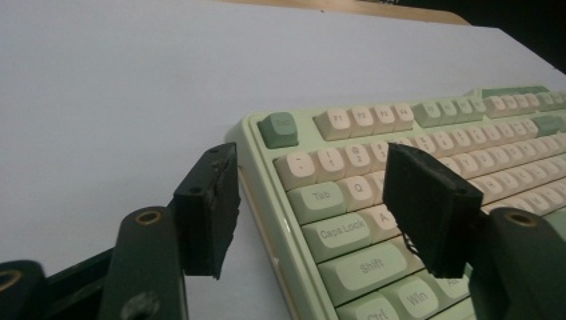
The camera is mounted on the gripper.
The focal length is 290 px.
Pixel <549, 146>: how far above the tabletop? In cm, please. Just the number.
3.0
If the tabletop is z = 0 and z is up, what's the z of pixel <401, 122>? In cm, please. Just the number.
3.5
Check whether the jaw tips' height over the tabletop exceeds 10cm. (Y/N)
N
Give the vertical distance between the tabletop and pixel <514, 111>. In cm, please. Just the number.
3.4
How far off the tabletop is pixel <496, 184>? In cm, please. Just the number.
3.0
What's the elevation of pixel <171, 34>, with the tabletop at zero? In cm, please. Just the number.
0.0
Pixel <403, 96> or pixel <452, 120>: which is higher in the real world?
pixel <452, 120>
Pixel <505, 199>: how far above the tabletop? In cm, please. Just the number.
2.7
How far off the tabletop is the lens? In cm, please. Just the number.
14.5
